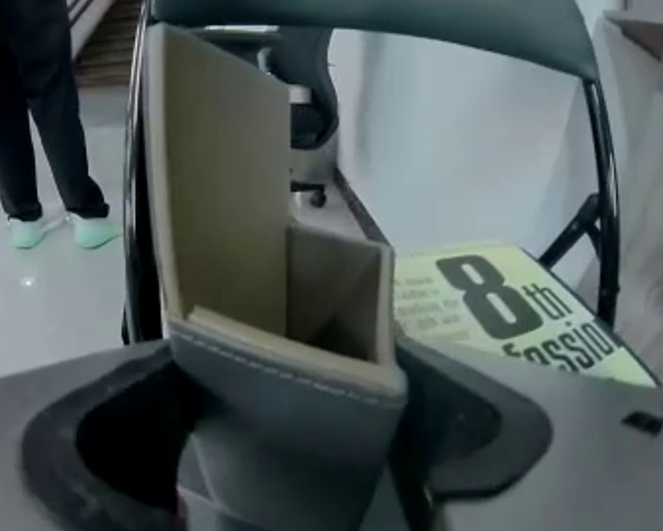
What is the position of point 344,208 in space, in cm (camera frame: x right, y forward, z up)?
(5.6, 123.1, 23.7)

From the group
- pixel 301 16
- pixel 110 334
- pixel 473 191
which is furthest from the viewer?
pixel 110 334

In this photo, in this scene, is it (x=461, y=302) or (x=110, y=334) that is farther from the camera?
(x=110, y=334)

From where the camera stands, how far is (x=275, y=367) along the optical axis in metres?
0.078

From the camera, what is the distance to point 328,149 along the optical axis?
132.2cm

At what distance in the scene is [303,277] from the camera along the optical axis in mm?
132

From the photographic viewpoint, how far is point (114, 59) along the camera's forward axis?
7.020ft

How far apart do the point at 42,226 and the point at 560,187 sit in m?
1.400

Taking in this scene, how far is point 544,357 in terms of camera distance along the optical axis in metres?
0.178

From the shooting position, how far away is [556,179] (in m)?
0.370

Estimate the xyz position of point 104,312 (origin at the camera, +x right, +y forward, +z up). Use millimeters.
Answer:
(-586, 661, -152)

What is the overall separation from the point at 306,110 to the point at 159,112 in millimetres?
747

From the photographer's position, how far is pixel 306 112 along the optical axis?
709 millimetres

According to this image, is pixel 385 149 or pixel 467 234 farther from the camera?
pixel 385 149

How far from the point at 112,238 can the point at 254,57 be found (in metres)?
0.756

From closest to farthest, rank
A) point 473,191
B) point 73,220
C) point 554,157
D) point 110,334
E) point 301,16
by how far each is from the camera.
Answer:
1. point 301,16
2. point 554,157
3. point 473,191
4. point 110,334
5. point 73,220

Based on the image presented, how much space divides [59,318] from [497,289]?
937mm

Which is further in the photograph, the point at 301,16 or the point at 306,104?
the point at 306,104

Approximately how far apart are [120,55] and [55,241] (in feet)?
9.458

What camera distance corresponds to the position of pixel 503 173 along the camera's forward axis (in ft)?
1.526

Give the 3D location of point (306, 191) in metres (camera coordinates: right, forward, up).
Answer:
(-0.095, 1.148, 0.295)

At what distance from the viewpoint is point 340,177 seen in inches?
51.45
